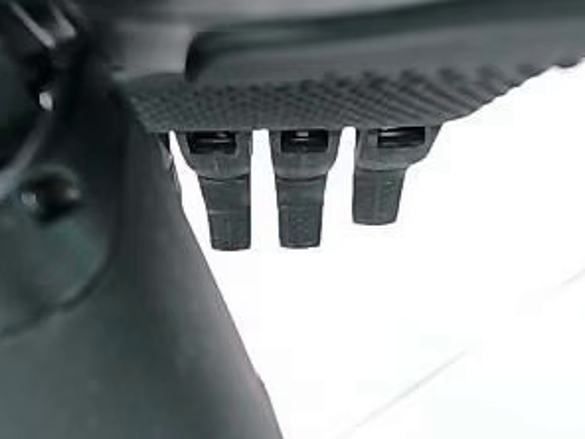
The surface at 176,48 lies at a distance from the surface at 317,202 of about 11.5cm.
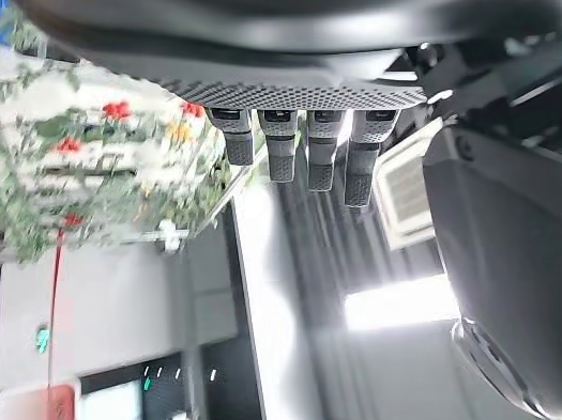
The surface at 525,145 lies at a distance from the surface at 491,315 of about 3.7cm.
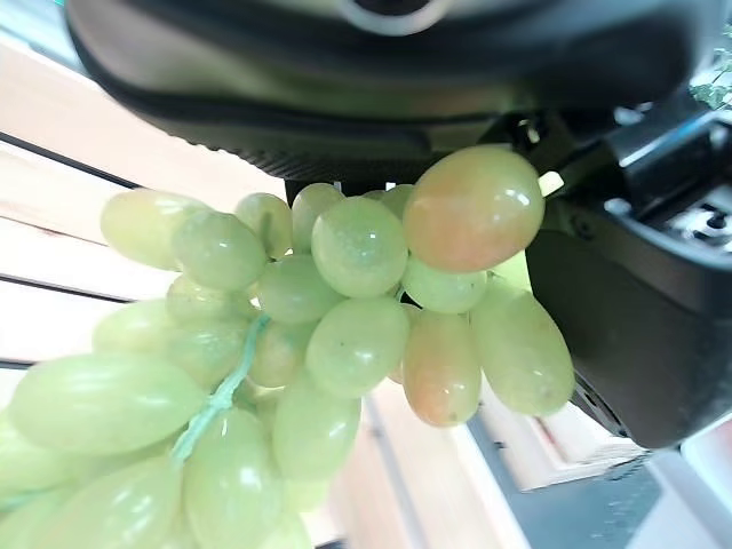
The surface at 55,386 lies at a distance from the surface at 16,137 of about 29.8cm.
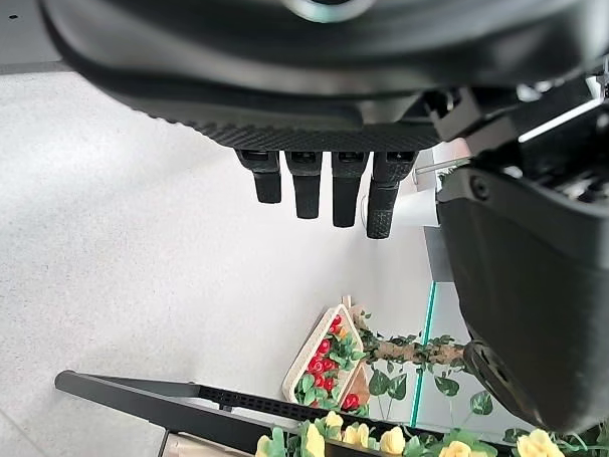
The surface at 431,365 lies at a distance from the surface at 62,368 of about 124.5cm.
